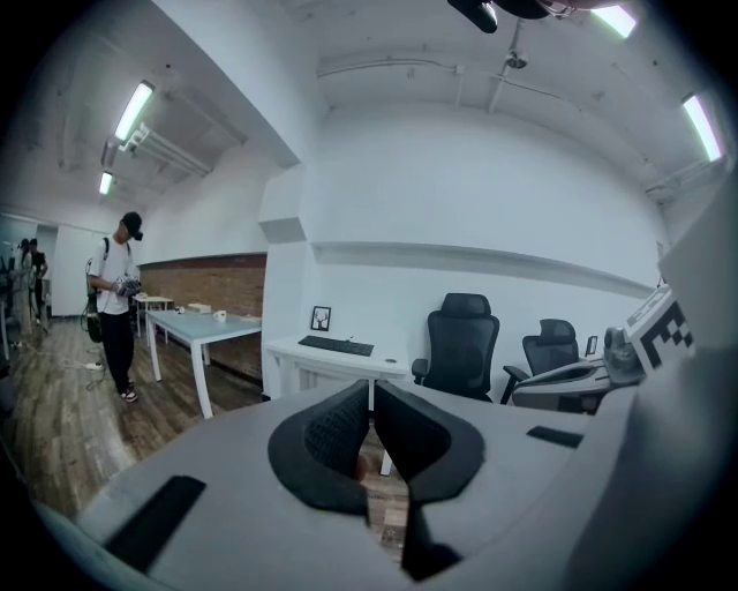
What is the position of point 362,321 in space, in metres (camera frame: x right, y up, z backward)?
(-0.068, -0.222, -1.385)

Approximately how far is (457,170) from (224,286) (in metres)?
2.616

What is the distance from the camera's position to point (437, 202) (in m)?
1.159

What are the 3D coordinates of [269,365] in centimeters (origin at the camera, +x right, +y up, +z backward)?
(-61.9, -43.5, -92.8)

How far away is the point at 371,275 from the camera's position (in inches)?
54.71

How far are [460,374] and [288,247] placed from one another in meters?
1.625

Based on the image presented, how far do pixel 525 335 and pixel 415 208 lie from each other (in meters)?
1.363

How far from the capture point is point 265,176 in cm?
148.7

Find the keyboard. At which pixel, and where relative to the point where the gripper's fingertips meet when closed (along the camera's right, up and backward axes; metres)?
[336,344], offset (-0.212, -0.243, -0.872)

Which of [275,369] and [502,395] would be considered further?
[502,395]

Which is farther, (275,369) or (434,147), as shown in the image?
(434,147)

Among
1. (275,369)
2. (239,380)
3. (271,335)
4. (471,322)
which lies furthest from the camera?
(239,380)

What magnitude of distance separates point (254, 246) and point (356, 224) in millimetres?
1044

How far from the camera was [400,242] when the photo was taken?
47.43 inches

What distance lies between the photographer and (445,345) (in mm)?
1139

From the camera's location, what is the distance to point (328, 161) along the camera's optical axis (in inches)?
51.74

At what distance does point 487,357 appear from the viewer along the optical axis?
1.049 meters

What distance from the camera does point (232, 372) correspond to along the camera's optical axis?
1614mm
